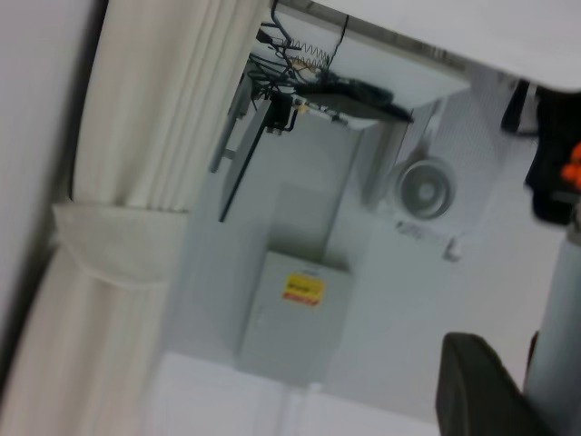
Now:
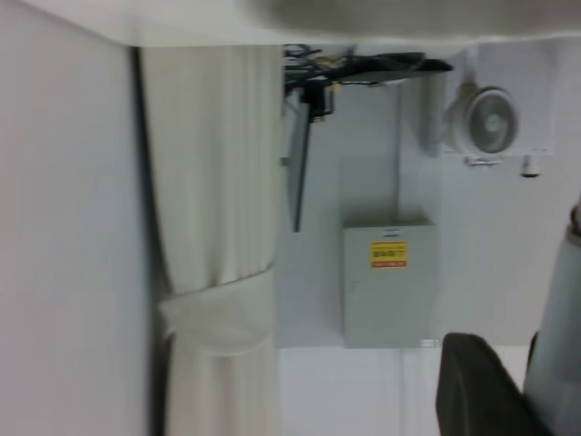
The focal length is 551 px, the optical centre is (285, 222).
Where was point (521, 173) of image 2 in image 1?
[444, 252]
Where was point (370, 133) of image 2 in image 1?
[320, 170]
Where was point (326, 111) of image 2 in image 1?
[285, 127]
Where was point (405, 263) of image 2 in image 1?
[316, 303]
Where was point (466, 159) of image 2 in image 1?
[399, 224]
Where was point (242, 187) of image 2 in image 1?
[182, 115]
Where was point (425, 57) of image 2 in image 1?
[393, 100]
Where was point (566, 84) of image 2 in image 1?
[506, 184]
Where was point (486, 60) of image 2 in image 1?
[443, 136]
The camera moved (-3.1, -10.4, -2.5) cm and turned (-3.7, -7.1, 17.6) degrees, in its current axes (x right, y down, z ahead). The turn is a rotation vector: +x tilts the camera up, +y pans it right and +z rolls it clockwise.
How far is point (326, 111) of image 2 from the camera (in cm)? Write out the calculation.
In image 1: (285, 127)
Lens distortion: small
Without the rotation = (285, 127) rotated by (3.7, 7.1, -17.6) degrees = (318, 84)
Parallax in y = 84 - 111 = -27 px
Pixels from centre = 84 - 222 = -138 px
Depth = (focal length · move down - pixels from centre · move ahead) / parallax = (551 · (-10.4) - (-138) · (-2.5)) / (-27) = (-5730.4 - 345) / (-27) = -6075.4 / (-27) = 225.0 cm
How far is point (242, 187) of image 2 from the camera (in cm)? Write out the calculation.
In image 1: (182, 115)
Lens distortion: small
Without the rotation = (182, 115) rotated by (3.7, 7.1, -17.6) degrees = (217, 106)
Parallax in y = 106 - 187 = -81 px
Pixels from centre = 106 - 222 = -116 px
Depth = (focal length · move down - pixels from centre · move ahead) / parallax = (551 · (-10.4) - (-116) · (-2.5)) / (-81) = (-5730.4 - 290) / (-81) = -6020.4 / (-81) = 74.3 cm
